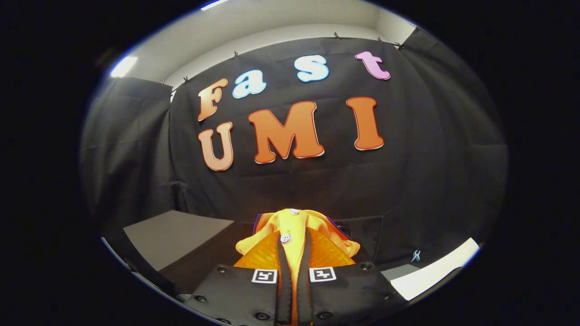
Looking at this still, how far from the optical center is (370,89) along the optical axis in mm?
622

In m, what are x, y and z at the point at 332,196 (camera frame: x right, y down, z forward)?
(0.197, 0.184, 0.721)

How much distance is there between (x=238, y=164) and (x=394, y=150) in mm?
869

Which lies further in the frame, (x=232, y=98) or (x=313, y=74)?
(x=232, y=98)

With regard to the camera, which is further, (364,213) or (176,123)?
(176,123)

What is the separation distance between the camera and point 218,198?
858 millimetres

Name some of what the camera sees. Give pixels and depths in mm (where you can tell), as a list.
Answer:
- grey flat panel (176, 235)
- white strip (435, 271)
- black cloth booth wall (408, 181): 643 mm

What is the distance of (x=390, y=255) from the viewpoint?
706mm

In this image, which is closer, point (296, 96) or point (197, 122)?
point (296, 96)

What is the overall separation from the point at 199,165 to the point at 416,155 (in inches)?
54.69

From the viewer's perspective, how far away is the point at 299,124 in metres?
0.705

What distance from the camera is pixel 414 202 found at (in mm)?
648

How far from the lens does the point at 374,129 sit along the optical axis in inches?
25.41

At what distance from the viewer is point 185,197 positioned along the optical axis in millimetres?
869

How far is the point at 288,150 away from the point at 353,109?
0.417m

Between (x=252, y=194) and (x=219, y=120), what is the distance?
1.847 feet

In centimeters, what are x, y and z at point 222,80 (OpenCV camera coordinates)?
(-51.2, -70.1, 77.1)

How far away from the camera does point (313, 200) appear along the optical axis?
2.428 ft
